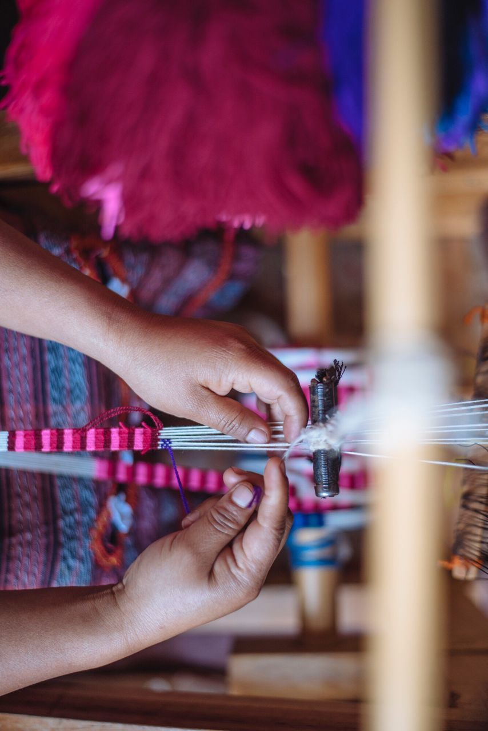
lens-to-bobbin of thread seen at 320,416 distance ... 49.0 centimetres.
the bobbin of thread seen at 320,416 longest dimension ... 8.2 centimetres.
